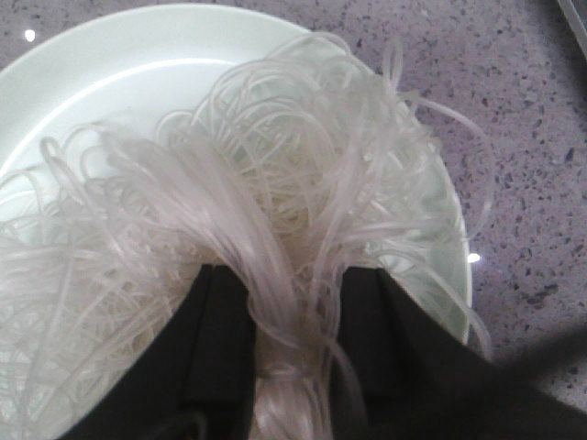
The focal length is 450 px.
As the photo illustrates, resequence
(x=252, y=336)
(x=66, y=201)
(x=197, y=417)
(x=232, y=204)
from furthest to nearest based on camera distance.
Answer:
(x=66, y=201) → (x=232, y=204) → (x=252, y=336) → (x=197, y=417)

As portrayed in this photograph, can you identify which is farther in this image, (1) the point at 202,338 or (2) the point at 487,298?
(2) the point at 487,298

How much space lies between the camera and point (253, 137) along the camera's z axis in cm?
14.0

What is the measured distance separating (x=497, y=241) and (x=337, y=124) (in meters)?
0.07

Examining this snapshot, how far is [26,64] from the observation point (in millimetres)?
142

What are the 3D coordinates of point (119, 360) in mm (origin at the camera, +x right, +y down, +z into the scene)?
(-51, 47, 132)

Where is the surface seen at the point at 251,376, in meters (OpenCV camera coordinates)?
(-0.008, 0.035, 0.090)

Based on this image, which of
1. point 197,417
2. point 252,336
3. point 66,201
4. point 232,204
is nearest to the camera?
point 197,417

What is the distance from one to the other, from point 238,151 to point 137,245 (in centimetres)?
4.1

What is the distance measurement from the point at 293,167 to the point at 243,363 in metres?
0.07

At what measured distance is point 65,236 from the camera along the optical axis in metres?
0.14

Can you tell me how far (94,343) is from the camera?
13.5 centimetres

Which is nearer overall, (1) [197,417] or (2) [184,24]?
(1) [197,417]

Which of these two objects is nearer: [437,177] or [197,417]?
[197,417]

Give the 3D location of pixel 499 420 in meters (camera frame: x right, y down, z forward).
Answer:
(0.028, 0.030, 0.061)

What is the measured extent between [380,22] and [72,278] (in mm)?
137

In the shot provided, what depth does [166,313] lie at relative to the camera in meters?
0.13

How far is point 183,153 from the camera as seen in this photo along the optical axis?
0.13 meters

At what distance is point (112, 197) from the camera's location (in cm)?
13.8

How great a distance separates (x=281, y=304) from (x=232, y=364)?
2.6cm

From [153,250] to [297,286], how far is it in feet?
0.16

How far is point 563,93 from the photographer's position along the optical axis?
16.8cm

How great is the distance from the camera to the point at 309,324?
101 mm
